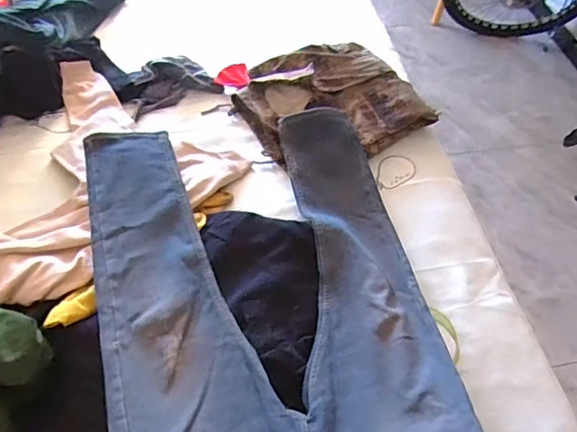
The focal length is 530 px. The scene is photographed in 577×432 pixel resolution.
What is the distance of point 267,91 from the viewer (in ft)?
4.025

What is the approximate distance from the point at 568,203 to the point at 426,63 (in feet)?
2.977

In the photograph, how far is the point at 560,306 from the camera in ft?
5.024

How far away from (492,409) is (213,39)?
117.9 centimetres

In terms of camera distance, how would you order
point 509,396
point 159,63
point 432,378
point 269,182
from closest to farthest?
point 432,378 < point 509,396 < point 269,182 < point 159,63

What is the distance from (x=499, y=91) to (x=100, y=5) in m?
1.599

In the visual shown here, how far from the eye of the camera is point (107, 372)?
2.529 feet

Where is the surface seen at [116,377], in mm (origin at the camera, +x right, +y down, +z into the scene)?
(-246, 232, 767)

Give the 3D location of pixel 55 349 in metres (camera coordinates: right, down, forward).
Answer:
(-0.353, 0.204, 0.816)

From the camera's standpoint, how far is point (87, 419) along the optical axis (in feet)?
2.645

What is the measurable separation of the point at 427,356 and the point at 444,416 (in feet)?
0.360

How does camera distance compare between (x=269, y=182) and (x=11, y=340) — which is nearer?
(x=11, y=340)

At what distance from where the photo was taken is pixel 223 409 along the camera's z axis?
745mm

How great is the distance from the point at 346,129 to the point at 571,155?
1.358 meters

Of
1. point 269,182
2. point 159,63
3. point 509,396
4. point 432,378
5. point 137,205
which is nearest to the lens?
point 432,378

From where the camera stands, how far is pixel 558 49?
7.417 ft

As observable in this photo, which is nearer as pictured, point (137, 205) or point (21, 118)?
point (137, 205)

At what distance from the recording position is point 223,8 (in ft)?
5.130

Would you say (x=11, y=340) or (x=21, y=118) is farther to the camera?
(x=21, y=118)

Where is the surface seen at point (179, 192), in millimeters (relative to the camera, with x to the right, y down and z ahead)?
(-209, -45, 1023)

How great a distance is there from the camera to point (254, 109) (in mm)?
1189

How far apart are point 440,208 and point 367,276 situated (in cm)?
29.0

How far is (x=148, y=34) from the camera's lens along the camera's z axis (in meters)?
1.466
